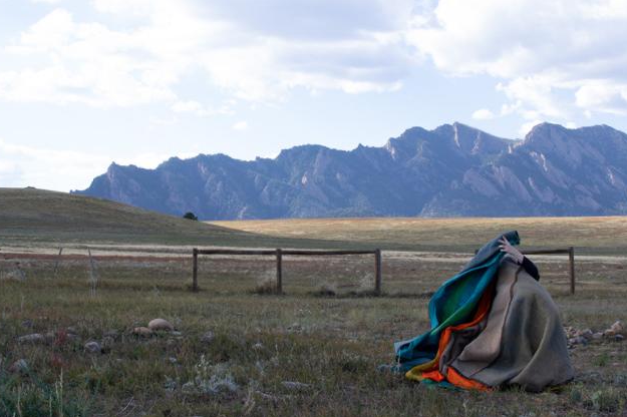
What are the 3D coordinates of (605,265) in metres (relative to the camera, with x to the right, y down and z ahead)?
(15.74, 3.06, 40.64)

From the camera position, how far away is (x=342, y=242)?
79951mm

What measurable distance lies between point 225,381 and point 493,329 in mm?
2785

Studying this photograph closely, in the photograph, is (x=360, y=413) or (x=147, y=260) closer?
(x=360, y=413)

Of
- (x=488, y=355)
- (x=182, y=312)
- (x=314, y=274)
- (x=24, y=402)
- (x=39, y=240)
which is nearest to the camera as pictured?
(x=24, y=402)

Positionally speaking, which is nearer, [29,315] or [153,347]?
[153,347]

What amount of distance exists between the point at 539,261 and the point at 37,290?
33.9m

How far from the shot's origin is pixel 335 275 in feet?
103

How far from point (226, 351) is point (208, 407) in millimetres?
2791

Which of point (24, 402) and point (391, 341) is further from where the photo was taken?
point (391, 341)

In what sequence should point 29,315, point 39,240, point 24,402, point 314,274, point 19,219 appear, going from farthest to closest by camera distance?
1. point 19,219
2. point 39,240
3. point 314,274
4. point 29,315
5. point 24,402

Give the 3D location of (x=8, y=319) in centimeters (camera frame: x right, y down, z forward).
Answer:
(-439, 159, 1086)

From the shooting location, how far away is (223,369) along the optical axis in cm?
797

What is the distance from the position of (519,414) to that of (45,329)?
651 cm

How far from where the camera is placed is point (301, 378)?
25.5 ft

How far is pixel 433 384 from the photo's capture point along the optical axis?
7656 millimetres

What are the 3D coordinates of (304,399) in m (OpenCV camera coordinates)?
(-0.08, 1.73, 6.84)

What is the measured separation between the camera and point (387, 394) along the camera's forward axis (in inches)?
284

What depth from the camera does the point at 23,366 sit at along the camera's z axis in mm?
7765

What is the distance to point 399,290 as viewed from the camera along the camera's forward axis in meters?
22.9

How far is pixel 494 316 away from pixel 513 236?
120cm

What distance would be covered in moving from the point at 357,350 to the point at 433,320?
1.57m

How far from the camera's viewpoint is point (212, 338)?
976 cm
